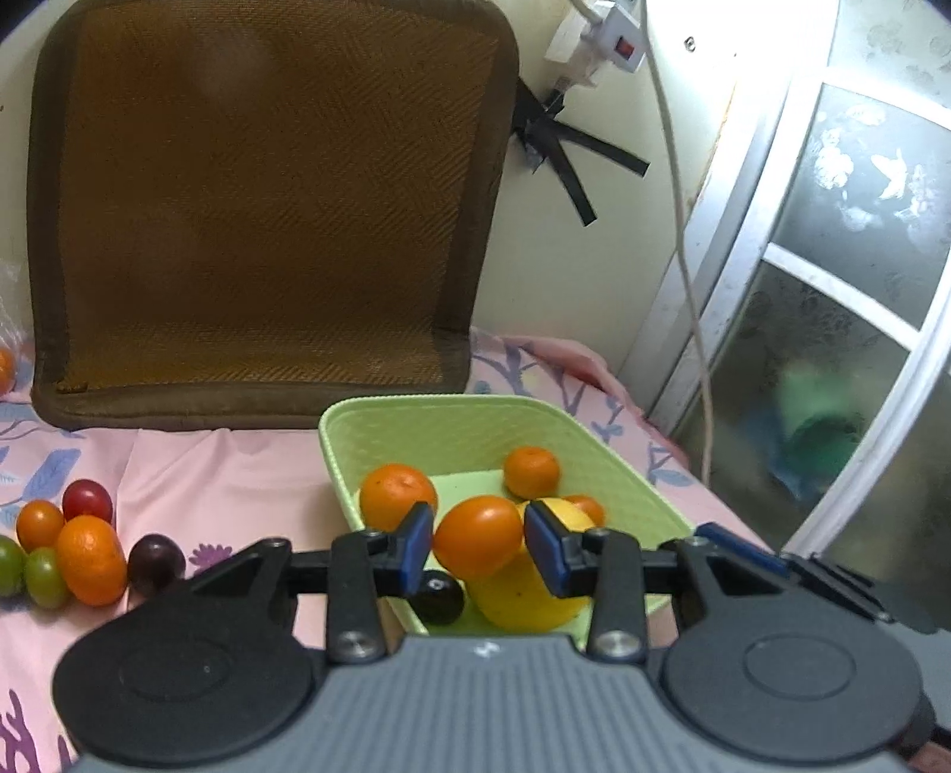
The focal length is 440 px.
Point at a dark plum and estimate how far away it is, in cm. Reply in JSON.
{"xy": [438, 604], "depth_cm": 17.3}
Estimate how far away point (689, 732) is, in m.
0.04
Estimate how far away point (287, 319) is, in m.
0.32
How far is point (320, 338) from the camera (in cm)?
33.9
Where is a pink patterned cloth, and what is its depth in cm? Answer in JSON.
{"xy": [238, 470], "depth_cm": 23.0}
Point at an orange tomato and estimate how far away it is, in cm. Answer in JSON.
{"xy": [479, 539], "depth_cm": 14.7}
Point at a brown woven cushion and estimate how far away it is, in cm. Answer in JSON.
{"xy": [262, 209], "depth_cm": 26.5}
